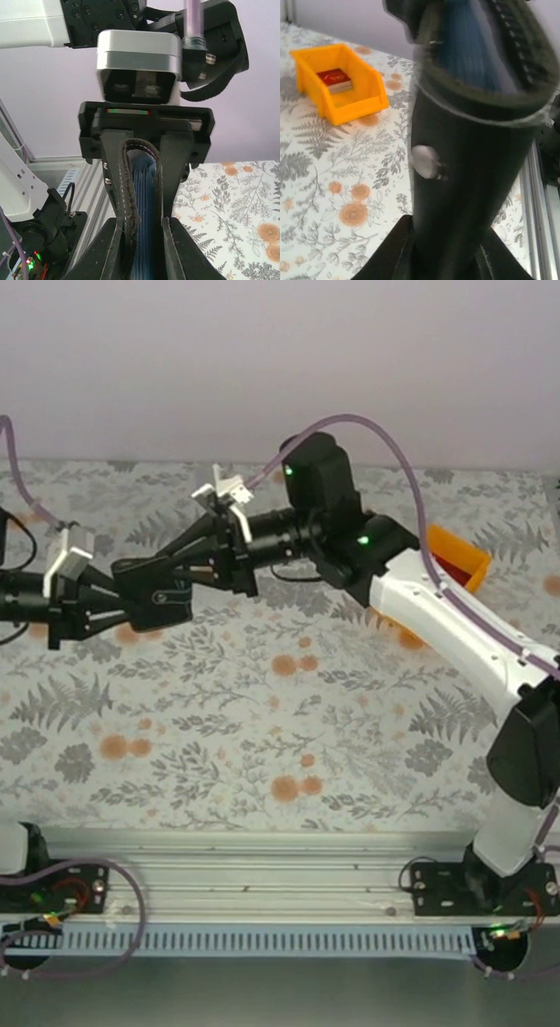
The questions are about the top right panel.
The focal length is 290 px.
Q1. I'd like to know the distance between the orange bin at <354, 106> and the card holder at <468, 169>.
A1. 513mm

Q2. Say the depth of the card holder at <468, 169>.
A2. 49mm

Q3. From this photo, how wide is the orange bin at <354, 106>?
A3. 169mm

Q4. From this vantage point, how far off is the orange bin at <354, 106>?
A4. 534mm

